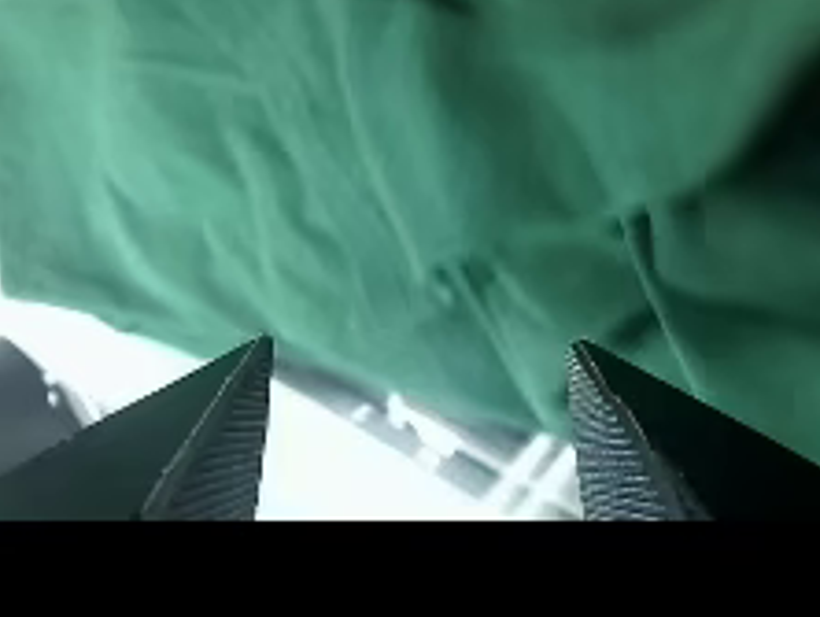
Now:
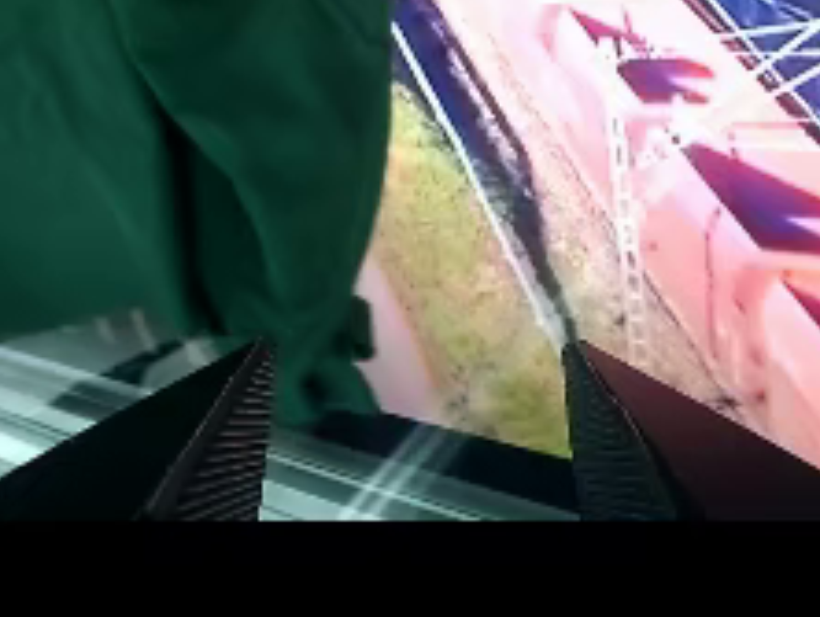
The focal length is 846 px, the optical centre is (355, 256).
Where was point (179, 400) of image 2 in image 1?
on the gripper
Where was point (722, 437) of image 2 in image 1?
on the gripper
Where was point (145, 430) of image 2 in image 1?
on the gripper
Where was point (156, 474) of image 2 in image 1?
on the gripper
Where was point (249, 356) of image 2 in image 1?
on the gripper
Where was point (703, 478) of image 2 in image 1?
on the gripper
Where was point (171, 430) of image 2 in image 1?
on the gripper
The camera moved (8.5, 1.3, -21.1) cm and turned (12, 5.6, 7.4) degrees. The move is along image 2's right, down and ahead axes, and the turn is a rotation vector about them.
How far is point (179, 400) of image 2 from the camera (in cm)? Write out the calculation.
Match in image 1: it moves with the camera, so can't triangulate
Depth by eye ~ 14.0 cm
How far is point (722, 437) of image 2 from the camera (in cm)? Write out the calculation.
Match in image 1: it moves with the camera, so can't triangulate
Depth by eye ~ 12.5 cm
